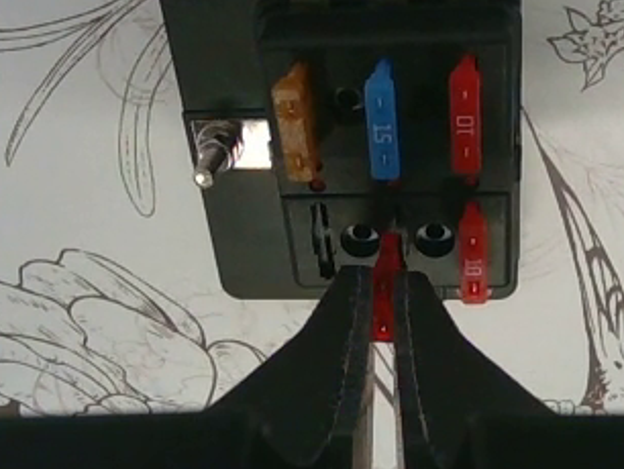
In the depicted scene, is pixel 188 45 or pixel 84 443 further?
pixel 188 45

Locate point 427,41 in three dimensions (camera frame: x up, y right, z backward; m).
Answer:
(0.033, 0.020, -0.135)

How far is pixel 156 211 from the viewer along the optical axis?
19.4cm

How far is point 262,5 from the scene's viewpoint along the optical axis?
15.1 centimetres

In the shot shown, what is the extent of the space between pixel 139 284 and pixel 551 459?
18.2 cm

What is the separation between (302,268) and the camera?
0.553ft

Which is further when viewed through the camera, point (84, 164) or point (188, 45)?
point (84, 164)

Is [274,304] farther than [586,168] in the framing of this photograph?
Yes

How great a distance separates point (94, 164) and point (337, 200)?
0.064 meters

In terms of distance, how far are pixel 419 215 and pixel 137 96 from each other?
0.068m

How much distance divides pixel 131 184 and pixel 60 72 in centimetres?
3.0

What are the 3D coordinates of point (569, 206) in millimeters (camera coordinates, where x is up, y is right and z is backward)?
(6, 58, -173)

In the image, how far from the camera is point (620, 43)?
0.151m

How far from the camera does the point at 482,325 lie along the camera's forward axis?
196mm

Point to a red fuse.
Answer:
(386, 264)

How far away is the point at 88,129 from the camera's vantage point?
18.4 centimetres

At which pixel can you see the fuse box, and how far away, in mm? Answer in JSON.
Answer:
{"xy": [337, 115], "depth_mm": 146}

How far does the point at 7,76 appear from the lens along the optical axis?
18.0 cm

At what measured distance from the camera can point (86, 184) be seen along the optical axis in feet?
0.633
